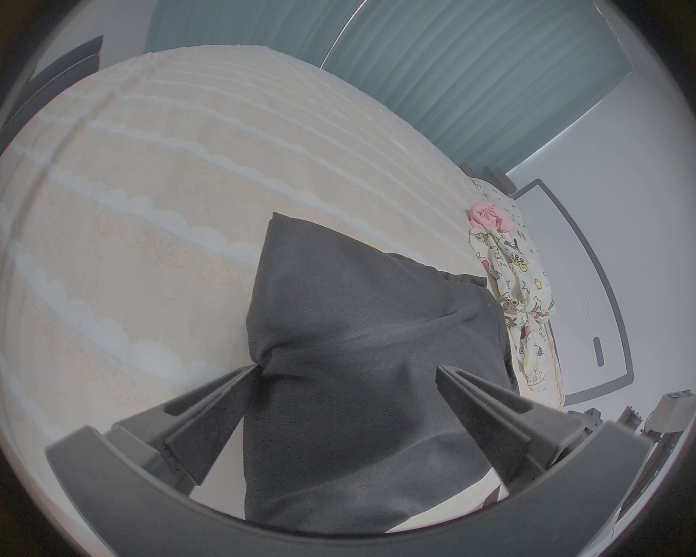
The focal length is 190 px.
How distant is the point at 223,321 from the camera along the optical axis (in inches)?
3.51

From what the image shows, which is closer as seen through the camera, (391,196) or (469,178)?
(391,196)

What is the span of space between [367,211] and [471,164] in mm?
1787

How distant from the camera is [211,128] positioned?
0.443 ft

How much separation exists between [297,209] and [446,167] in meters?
0.831

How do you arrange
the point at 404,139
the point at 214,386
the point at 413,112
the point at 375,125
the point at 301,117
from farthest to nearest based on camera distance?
the point at 413,112, the point at 404,139, the point at 375,125, the point at 301,117, the point at 214,386

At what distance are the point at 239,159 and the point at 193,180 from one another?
50mm

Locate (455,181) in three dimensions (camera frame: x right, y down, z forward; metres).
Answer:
(0.432, -0.385, 0.634)

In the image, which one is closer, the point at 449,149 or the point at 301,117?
the point at 301,117

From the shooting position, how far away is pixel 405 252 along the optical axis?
8.10 inches

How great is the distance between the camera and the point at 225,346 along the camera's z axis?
0.277 feet

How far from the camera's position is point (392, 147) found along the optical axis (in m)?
0.379

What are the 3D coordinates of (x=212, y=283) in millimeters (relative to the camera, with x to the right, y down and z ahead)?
(-76, 3, 94)

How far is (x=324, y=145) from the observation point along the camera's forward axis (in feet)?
0.725

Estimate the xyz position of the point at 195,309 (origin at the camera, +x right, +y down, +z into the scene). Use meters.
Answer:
(-0.081, 0.016, 0.084)

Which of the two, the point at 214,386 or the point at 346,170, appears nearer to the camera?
the point at 214,386

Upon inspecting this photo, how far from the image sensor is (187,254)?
0.091m

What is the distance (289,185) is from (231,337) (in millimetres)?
136

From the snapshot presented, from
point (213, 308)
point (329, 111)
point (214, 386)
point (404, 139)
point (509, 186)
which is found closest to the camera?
point (214, 386)

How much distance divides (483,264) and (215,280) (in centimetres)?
46.6

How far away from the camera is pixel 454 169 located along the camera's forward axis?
834 mm

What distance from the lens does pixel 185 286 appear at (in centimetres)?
8.5

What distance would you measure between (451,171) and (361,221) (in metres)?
0.831
